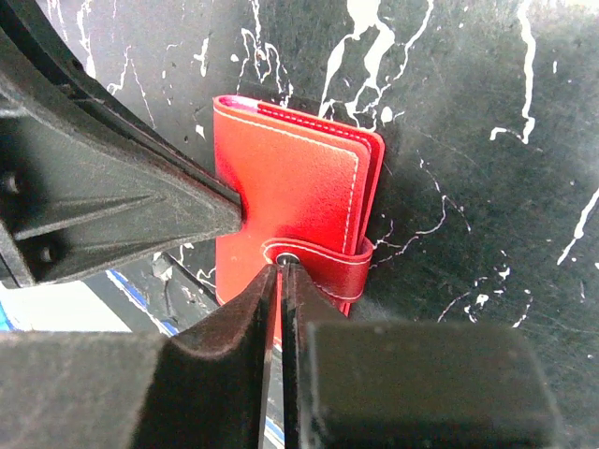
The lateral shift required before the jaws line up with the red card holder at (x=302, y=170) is 0.9 centimetres right.
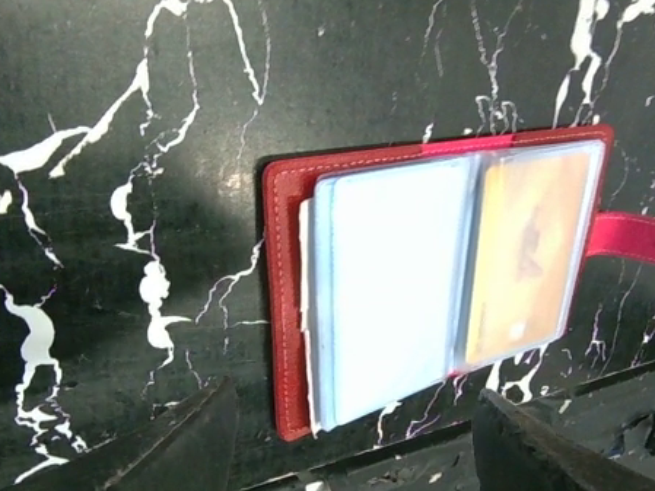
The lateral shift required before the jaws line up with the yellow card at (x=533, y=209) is 7.0 centimetres right.
